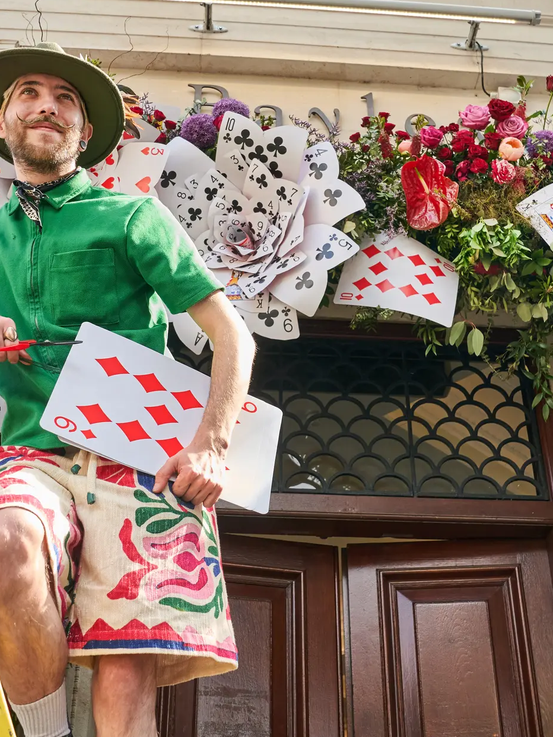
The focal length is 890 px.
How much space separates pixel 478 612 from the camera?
10.9 feet

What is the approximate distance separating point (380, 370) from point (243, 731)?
150 cm

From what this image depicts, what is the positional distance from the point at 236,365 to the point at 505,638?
1.85 metres

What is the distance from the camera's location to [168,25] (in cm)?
434

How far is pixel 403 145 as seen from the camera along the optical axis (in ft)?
11.6

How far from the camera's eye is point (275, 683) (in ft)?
10.4

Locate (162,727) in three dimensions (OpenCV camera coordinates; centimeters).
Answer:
(-38, 121, 302)

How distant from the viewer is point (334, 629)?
10.8ft

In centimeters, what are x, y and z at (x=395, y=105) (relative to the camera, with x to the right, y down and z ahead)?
(56, -125, 422)

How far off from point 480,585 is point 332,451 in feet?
2.47

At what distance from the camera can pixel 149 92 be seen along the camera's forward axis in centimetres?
413

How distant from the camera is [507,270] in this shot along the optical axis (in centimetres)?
331

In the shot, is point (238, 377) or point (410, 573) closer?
point (238, 377)

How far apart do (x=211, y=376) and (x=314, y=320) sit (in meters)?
1.75

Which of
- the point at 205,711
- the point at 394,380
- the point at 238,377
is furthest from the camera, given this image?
the point at 394,380

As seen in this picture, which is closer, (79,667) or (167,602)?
(167,602)

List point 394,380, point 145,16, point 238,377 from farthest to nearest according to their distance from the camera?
1. point 145,16
2. point 394,380
3. point 238,377

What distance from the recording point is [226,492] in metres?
2.03

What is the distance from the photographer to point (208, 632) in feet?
5.82

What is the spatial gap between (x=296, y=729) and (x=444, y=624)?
66cm

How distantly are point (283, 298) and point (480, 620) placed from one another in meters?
1.40

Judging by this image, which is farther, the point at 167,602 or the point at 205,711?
the point at 205,711

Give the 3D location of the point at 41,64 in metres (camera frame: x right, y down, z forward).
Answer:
(-0.59, -0.77, 2.26)
